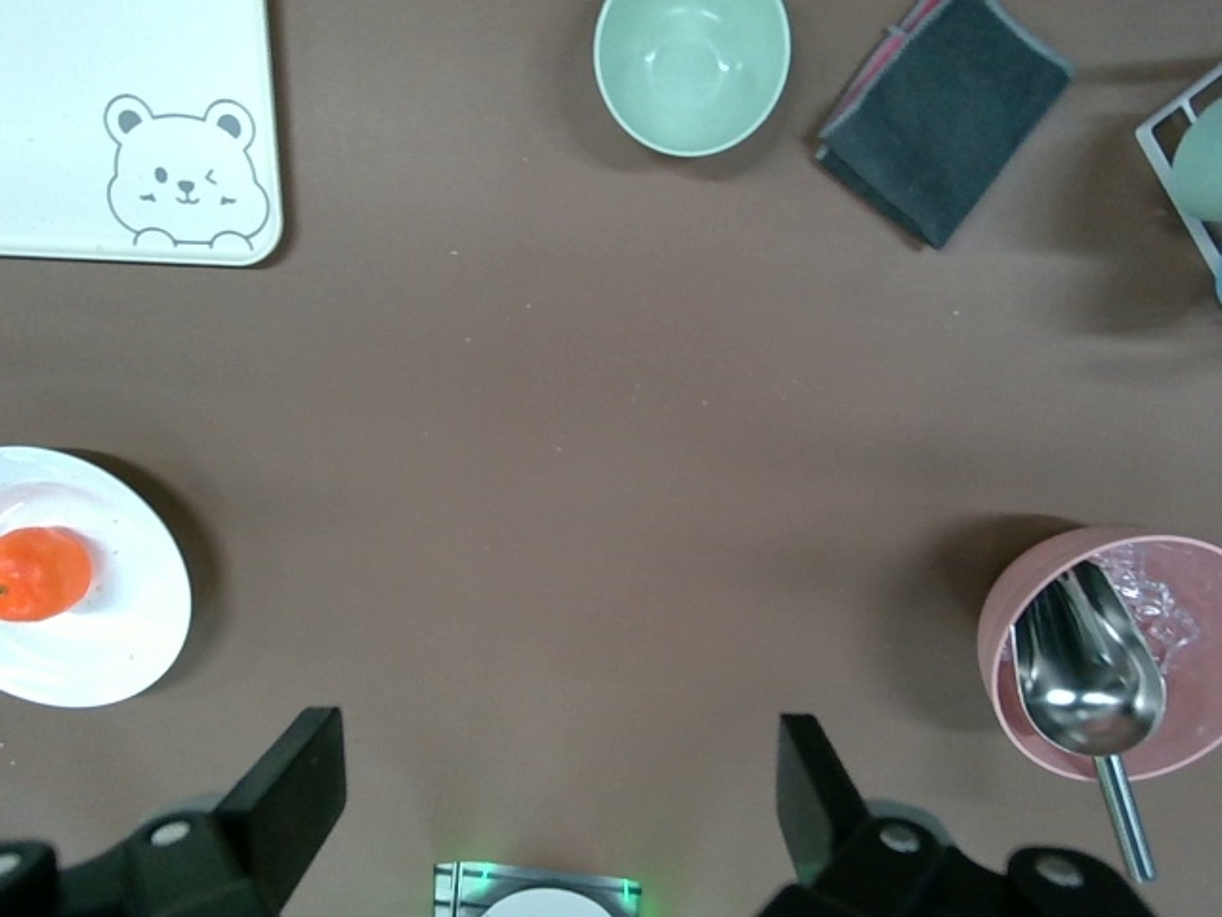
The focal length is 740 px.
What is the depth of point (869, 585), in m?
0.607
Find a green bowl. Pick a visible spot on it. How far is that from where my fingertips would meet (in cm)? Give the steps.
Where the fingertips would meet: pixel (567, 730), depth: about 16.4 cm
Green bowl: pixel (690, 69), depth: about 49.2 cm
Forward = object depth - fingertip depth = 49.2 - 16.4 = 32.8 cm
Right of the fingertips: about 6.0 cm
Down from the fingertips: about -32.2 cm
Distance = sqrt(forward^2 + right^2 + down^2) = sqrt(32.8^2 + 6.0^2 + (-32.2)^2) = 46.4 cm
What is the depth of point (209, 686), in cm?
64.3
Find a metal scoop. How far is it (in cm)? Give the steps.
Position in the image: (1089, 692)
Edge pixels: (1061, 750), (1166, 694)
Size in pixels = sqrt((1166 - 1061)^2 + (750 - 694)^2) = 119 px
Physical size: about 8.3 cm
Distance = focal length * physical size / size in pixels = 740 * 8.3 / 119 = 51.6 cm
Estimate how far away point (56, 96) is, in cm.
51.1
